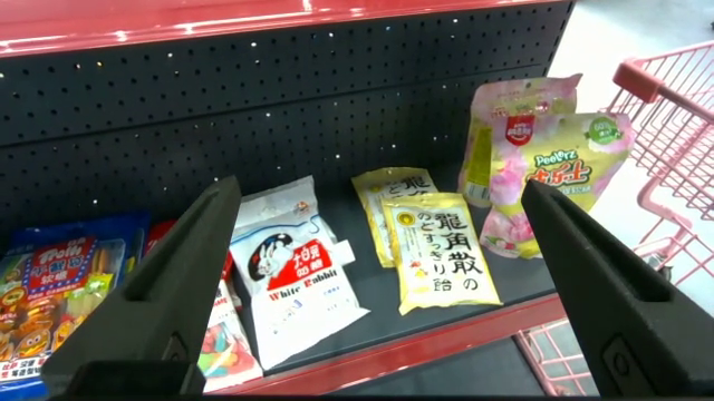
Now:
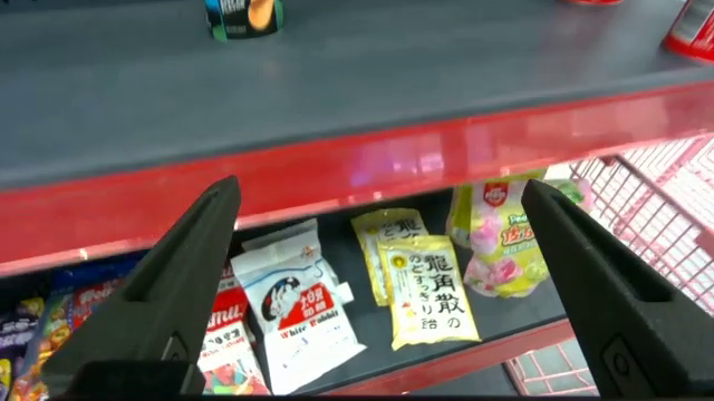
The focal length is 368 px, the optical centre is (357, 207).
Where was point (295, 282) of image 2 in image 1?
[287, 238]
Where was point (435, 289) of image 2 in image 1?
[448, 247]
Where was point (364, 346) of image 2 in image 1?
[366, 310]
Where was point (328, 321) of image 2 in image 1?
[325, 281]
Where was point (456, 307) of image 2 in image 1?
[473, 268]
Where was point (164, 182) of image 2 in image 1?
out of view
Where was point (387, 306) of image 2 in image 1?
[393, 268]
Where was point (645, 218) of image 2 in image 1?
[695, 160]
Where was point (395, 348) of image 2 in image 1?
[403, 312]
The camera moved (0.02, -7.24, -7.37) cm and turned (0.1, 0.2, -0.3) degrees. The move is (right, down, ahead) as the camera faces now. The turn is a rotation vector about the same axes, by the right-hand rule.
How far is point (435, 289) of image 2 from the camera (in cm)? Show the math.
Match in image 1: (448, 247)
Lens distortion: small
Corrected for the turn = (448, 247) rotated by (-0.1, -0.2, 0.3) degrees = (446, 248)
Parallax in y = 248 − 289 = -41 px
Pixels from centre = 248 − 207 = 41 px
Depth = (focal length × move down − pixels from centre × move ahead) ÷ parallax = (368 × (-7.24) − 41 × (-7.37)) ÷ (-41) = (-2664.32 − (-302.17)) ÷ (-41) = -2362.15 ÷ (-41) = 57.6 cm
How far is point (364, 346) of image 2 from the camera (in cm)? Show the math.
Match in image 1: (366, 310)
Lens distortion: small
Corrected for the turn = (366, 310) rotated by (-0.1, -0.2, 0.3) degrees = (364, 311)
Parallax in y = 311 − 346 = -35 px
Pixels from centre = 311 − 207 = 104 px
Depth = (focal length × move down − pixels from centre × move ahead) ÷ parallax = (368 × (-7.24) − 104 × (-7.37)) ÷ (-35) = (-2664.32 − (-766.48)) ÷ (-35) = -1897.84 ÷ (-35) = 54.2 cm
